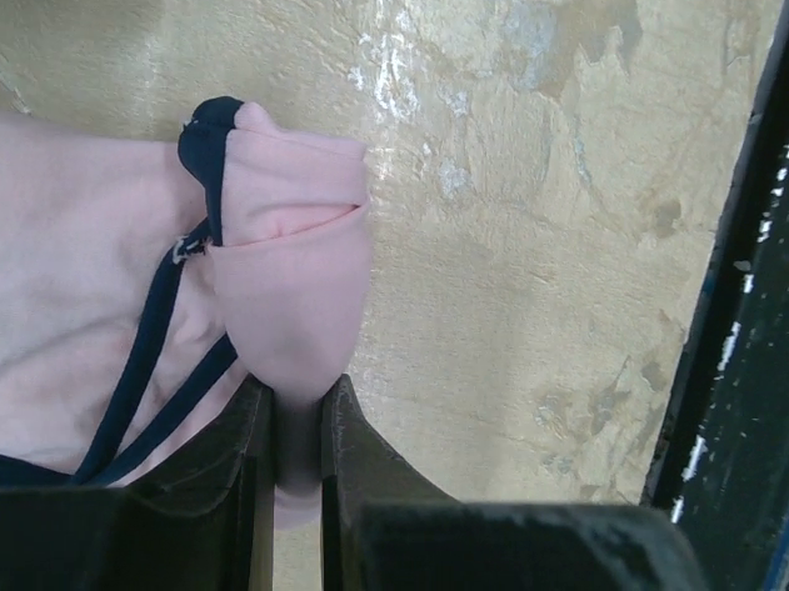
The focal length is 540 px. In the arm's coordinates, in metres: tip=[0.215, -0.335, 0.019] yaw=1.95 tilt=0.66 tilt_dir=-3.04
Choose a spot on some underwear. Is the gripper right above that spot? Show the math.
Underwear: pixel (18, 291)
Going straight down, the gripper lands at: (297, 367)
Offset right in the picture: about -0.069 m
Offset up in the picture: about 0.029 m
Picture right, in the arm's axes = (cos(yaw), sin(yaw)) = (cos(1.95), sin(1.95)) = (-0.370, 0.929)
Picture up, in the arm's axes = (-sin(yaw), cos(yaw)) = (-0.929, -0.370)
Move = offset right * picture right + offset up * picture up = -0.069 * (-0.370, 0.929) + 0.029 * (-0.929, -0.370) = (-0.001, -0.075) m
Target = tip + move = (0.215, -0.335) + (-0.001, -0.075) = (0.214, -0.410) m
Distance to move = sqrt((-0.001)^2 + (-0.075)^2) = 0.075 m
Lined up (within 0.02 m)? 0.075 >= 0.02, so no
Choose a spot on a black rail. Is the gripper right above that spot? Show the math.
Black rail: pixel (782, 302)
Going straight down, the gripper lands at: (297, 367)
Offset right in the picture: about 0.181 m
Offset up in the picture: about 0.012 m
Picture right, in the arm's axes = (cos(yaw), sin(yaw)) = (cos(1.95), sin(1.95)) = (-0.370, 0.929)
Picture up, in the arm's axes = (-sin(yaw), cos(yaw)) = (-0.929, -0.370)
Move = offset right * picture right + offset up * picture up = 0.181 * (-0.370, 0.929) + 0.012 * (-0.929, -0.370) = (-0.078, 0.164) m
Target = tip + move = (0.215, -0.335) + (-0.078, 0.164) = (0.137, -0.171) m
Distance to move = sqrt((-0.078)^2 + 0.164^2) = 0.182 m
Lined up (within 0.02 m)? 0.182 >= 0.02, so no
